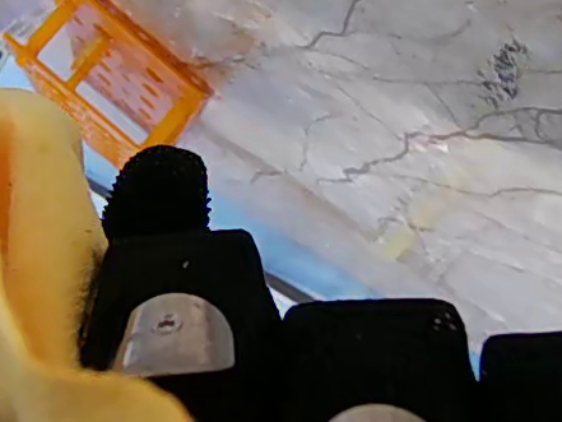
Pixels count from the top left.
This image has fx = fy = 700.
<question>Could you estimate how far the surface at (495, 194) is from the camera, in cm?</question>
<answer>25.2 cm.</answer>
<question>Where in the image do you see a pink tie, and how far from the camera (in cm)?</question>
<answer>No pink tie visible.</answer>
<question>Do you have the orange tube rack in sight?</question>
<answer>Yes.</answer>
